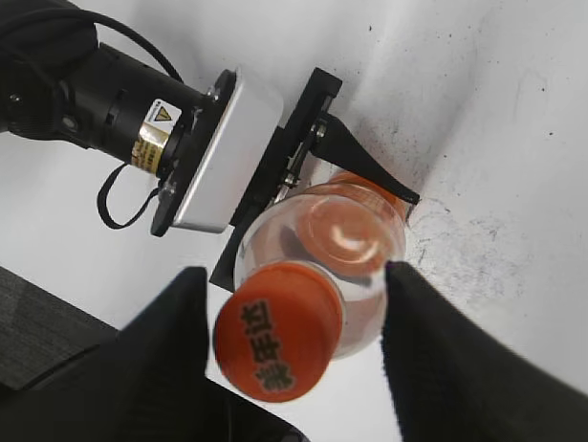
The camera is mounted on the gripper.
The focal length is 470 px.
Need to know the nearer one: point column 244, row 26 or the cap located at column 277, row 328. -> The cap located at column 277, row 328
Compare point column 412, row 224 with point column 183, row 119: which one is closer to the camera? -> Point column 183, row 119
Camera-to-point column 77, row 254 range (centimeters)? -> About 40 cm
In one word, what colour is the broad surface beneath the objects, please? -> White
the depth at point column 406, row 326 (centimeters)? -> About 10 cm
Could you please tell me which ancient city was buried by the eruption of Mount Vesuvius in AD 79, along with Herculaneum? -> Pompeii
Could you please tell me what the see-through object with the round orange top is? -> It is a bottle with an orange cap.
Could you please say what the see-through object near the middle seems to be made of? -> It seems to be made of clear plastic.
